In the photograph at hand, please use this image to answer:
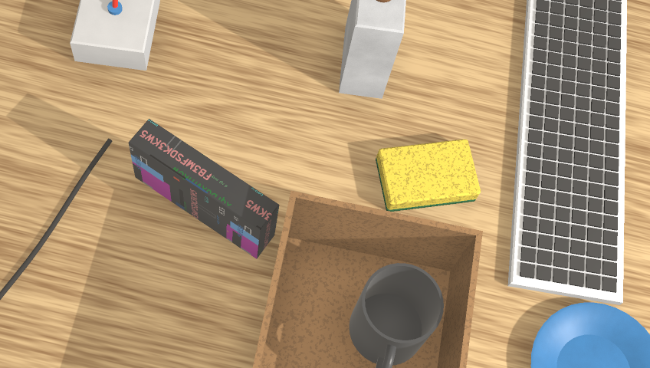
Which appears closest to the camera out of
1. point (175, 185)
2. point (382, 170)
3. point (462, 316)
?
point (462, 316)

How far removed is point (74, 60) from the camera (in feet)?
3.684

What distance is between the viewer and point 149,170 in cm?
102.5

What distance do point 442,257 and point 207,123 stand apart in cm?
31.7

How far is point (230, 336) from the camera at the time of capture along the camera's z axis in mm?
1015

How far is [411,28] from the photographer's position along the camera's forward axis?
1.195 metres

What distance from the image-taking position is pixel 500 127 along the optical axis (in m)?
1.152

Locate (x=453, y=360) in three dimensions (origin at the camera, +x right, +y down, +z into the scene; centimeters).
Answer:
(12.8, 17.6, 94.2)

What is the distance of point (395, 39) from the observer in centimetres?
102.6

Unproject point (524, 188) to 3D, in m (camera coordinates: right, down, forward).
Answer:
(0.234, 0.006, 1.106)

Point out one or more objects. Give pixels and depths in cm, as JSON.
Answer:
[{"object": "box", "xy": [203, 188], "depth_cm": 97.9}]

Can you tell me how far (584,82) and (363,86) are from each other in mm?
279

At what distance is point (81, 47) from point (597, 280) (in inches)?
25.51

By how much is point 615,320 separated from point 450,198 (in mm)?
227

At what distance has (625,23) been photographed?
1.216 m

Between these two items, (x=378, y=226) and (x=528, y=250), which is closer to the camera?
(x=378, y=226)

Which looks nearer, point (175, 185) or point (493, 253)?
point (175, 185)

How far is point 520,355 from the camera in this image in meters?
1.041
